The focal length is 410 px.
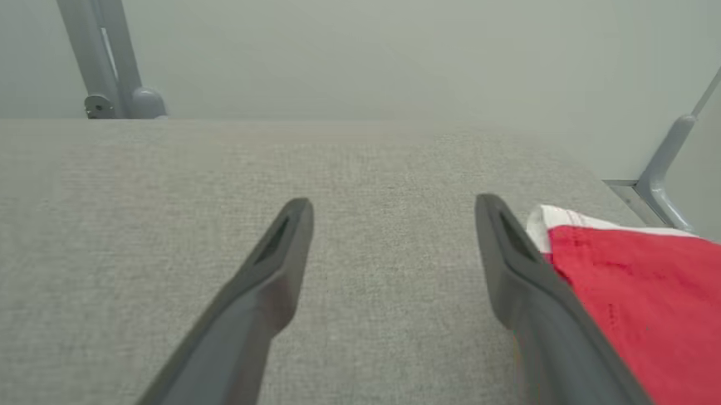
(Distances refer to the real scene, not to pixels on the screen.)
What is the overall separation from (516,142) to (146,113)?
533 mm

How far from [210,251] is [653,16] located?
725 millimetres

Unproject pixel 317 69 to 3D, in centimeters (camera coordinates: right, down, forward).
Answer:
(-6.3, -19.8, 60.1)

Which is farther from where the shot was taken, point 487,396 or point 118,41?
point 118,41

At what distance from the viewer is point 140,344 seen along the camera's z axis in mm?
175

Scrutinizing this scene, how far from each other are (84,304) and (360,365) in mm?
124

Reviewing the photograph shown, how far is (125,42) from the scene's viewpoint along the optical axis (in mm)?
551

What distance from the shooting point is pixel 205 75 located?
1.947 feet

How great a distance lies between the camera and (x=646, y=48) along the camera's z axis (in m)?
0.629

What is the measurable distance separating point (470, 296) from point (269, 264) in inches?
5.97

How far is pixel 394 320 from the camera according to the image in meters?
0.197

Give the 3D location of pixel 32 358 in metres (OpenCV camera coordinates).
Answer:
(-0.128, 0.061, 0.166)

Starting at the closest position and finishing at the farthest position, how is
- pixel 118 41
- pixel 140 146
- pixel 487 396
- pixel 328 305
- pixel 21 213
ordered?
pixel 487 396 < pixel 328 305 < pixel 21 213 < pixel 140 146 < pixel 118 41

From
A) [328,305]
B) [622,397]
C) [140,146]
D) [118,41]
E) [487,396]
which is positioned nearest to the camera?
[622,397]

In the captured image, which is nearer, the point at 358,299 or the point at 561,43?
the point at 358,299

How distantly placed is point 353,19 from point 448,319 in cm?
47.7

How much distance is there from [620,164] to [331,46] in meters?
0.625

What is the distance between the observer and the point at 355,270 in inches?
8.54

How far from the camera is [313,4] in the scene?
0.541 metres

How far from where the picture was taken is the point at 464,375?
18.1 cm

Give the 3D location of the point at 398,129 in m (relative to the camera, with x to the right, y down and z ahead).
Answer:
(0.033, -0.064, 0.351)

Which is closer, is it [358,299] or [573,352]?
[573,352]

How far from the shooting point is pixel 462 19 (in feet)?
1.874
